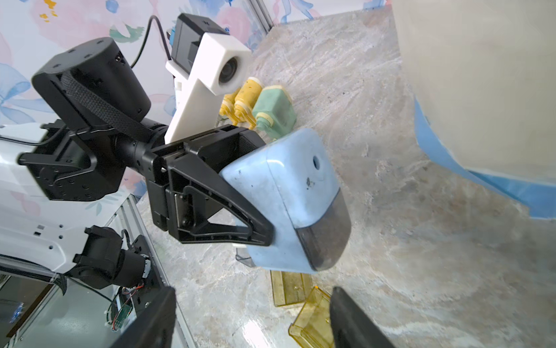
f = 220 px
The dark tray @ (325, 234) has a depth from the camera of 139 millimeters.
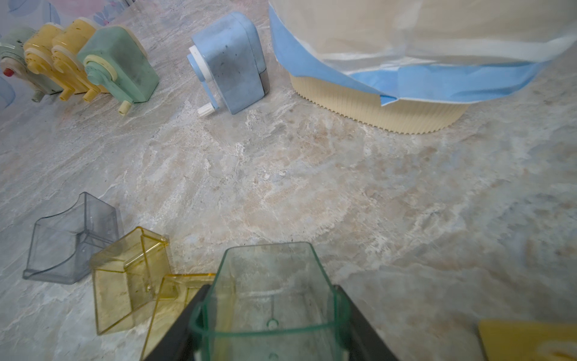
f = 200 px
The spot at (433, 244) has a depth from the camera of 152 millimeters.
